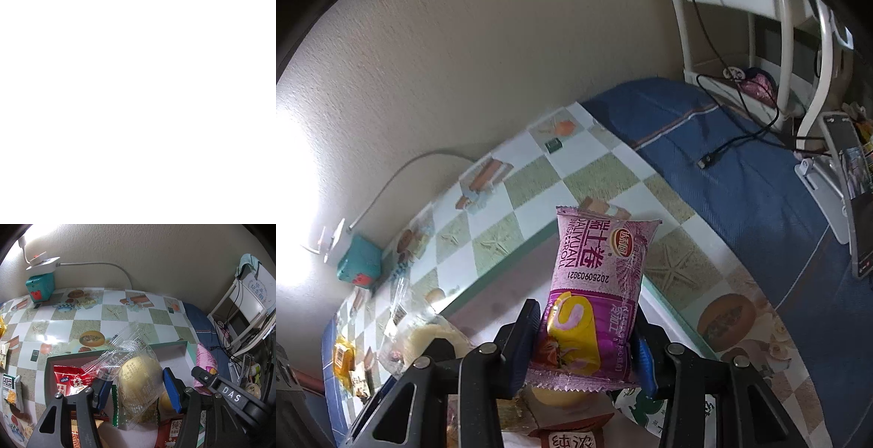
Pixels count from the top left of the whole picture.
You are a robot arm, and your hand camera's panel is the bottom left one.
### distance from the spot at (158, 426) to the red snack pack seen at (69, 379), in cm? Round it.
Around 16 cm, point to point.

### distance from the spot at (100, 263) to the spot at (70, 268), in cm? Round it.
Around 10 cm, point to point.

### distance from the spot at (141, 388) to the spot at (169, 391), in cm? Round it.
Around 3 cm, point to point.

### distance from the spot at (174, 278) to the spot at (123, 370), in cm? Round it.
Around 38 cm, point to point.

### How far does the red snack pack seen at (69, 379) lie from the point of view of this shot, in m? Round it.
The depth is 0.11 m.

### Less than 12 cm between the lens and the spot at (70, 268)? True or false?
false

